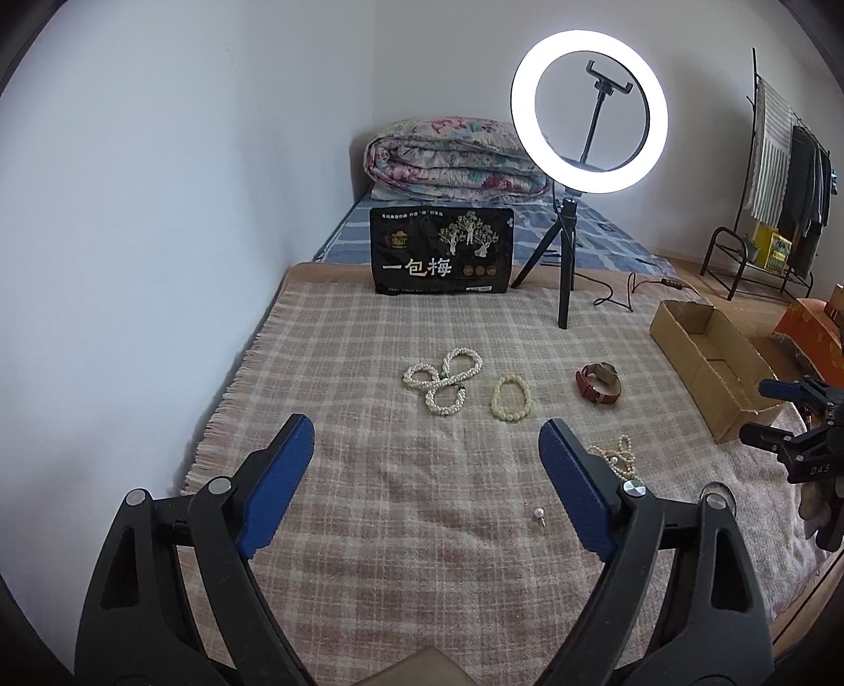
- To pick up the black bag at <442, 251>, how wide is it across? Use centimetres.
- 14.6 centimetres.
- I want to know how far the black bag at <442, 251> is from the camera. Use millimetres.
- 517 millimetres.
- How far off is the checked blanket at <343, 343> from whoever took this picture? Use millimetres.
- 438 millimetres.
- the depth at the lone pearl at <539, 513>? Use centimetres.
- 24.7 centimetres.
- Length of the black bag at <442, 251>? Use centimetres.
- 23.6 centimetres.
